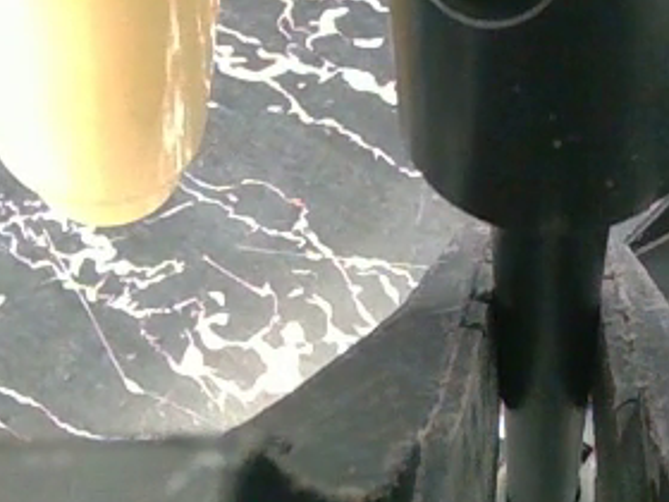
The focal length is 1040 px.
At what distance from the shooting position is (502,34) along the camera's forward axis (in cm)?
7.5

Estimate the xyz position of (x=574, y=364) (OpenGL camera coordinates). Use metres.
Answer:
(0.026, -0.013, -0.113)

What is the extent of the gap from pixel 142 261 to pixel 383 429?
0.317 metres

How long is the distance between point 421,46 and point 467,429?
0.102 feet

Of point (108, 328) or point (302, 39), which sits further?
point (302, 39)

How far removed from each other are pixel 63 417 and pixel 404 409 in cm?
29.8

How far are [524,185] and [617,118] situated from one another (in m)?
0.010

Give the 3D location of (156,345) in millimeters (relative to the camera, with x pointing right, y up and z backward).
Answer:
(-57, -31, -374)

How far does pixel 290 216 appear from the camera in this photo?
391 millimetres

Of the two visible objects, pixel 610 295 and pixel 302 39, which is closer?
pixel 610 295

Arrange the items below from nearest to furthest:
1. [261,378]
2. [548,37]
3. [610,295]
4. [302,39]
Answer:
1. [548,37]
2. [610,295]
3. [261,378]
4. [302,39]

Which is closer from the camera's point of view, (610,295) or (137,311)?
(610,295)

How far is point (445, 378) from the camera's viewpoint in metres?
0.092

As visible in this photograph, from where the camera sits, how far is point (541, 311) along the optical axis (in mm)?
106

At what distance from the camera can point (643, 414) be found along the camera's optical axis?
8.1 centimetres

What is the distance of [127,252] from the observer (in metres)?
0.393

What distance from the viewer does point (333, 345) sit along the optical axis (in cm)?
36.4

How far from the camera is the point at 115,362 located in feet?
1.223

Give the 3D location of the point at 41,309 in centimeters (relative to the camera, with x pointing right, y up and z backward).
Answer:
(-9.7, -1.9, -38.7)

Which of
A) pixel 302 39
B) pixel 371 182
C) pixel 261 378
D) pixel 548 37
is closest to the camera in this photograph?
pixel 548 37

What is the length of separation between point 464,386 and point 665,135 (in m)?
0.028

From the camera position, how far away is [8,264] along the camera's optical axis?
0.398 m

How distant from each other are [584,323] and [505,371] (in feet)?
0.040
